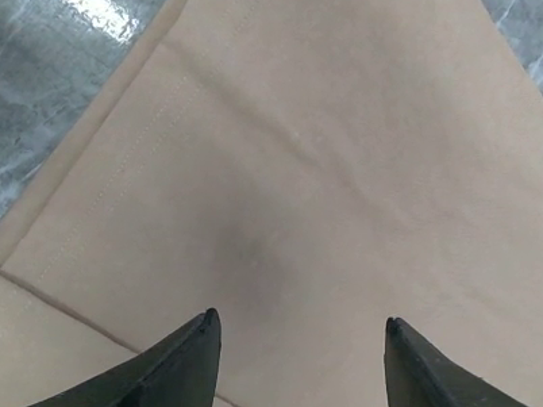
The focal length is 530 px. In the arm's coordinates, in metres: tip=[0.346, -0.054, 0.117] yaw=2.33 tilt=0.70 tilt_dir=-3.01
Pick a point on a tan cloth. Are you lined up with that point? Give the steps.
Tan cloth: pixel (328, 153)
Where the gripper would land if it went straight down: (208, 234)
Gap right in the image ≈ 0.059 m
Gap up in the image ≈ 0.033 m
Image right, in the arm's axes = (cos(yaw), sin(yaw)) = (cos(2.33), sin(2.33)) = (-0.688, 0.725)
Image up, in the arm's axes = (-sin(yaw), cos(yaw)) = (-0.725, -0.688)
Move = gap right * image right + gap up * image up = 0.059 * (-0.688, 0.725) + 0.033 * (-0.725, -0.688) = (-0.065, 0.020) m
New position = tip + move = (0.346, -0.054) + (-0.065, 0.020) = (0.281, -0.034) m
Distance to move = sqrt((-0.065)^2 + 0.020^2) = 0.068 m
Lined up (within 0.02 m)? 0.068 >= 0.02, so no
